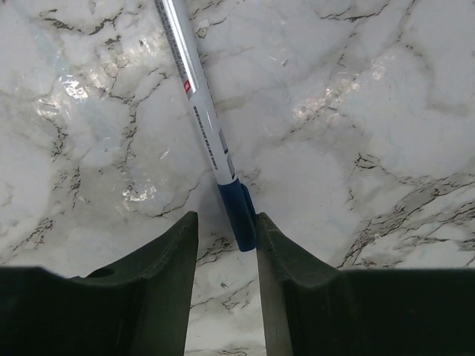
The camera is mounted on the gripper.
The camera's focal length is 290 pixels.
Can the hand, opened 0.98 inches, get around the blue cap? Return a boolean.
True

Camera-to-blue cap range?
The blue cap sits about 6 inches away.

